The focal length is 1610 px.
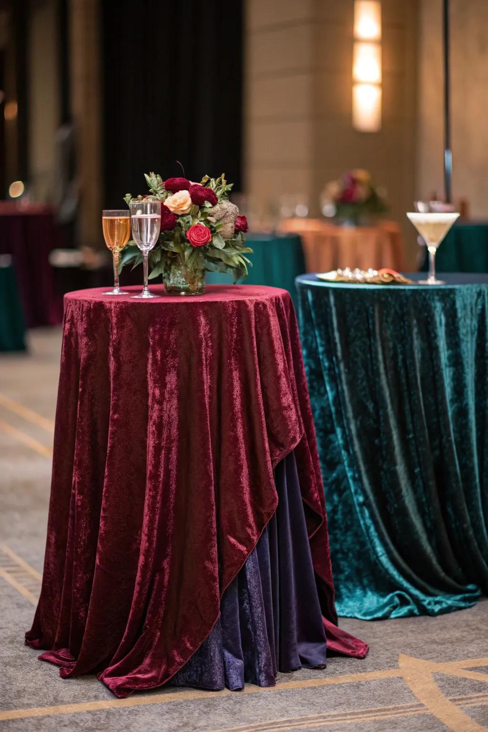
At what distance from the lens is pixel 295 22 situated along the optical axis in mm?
13055

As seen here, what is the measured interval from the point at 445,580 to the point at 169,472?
4.30 feet

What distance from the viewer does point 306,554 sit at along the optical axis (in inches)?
152

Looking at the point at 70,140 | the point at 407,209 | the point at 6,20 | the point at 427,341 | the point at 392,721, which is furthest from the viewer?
the point at 6,20

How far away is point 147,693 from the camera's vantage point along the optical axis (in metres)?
3.61

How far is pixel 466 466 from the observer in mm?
4607

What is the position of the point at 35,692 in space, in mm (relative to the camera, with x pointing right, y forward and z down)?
(-469, 3612, 733)

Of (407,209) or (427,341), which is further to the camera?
(407,209)

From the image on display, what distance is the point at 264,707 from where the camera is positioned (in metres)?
3.50

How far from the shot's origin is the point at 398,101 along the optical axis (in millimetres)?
13800

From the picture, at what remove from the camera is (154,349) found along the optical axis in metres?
3.50

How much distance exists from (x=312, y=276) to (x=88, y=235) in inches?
557

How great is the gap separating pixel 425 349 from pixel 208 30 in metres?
10.8

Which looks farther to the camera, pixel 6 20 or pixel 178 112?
pixel 6 20

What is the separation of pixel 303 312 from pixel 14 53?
18.0 metres

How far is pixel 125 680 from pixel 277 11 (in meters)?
10.3

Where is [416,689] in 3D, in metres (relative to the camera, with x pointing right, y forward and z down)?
(0.39, 3.63, 0.73)

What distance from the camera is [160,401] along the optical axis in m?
3.52

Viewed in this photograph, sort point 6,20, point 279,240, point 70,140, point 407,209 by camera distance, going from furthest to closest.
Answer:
point 6,20 > point 70,140 > point 407,209 > point 279,240

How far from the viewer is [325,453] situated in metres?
4.62

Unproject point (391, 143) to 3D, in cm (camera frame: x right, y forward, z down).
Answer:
(127, 1386, -191)

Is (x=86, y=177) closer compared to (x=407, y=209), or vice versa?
(x=407, y=209)

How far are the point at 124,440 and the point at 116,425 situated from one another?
1.6 inches
